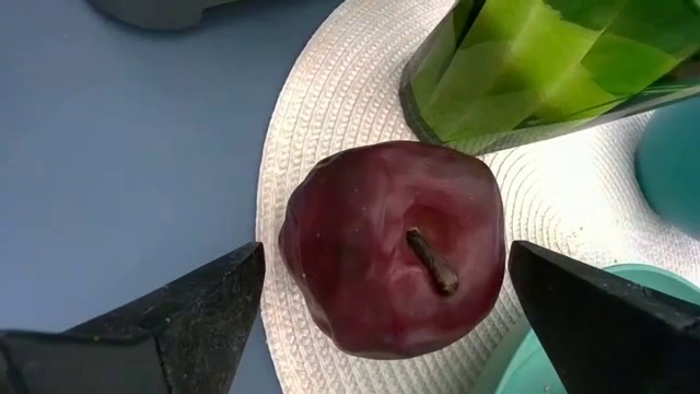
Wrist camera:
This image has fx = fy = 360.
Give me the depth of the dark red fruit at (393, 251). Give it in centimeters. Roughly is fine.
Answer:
approx. 9 cm
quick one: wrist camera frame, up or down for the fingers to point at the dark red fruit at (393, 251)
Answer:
up
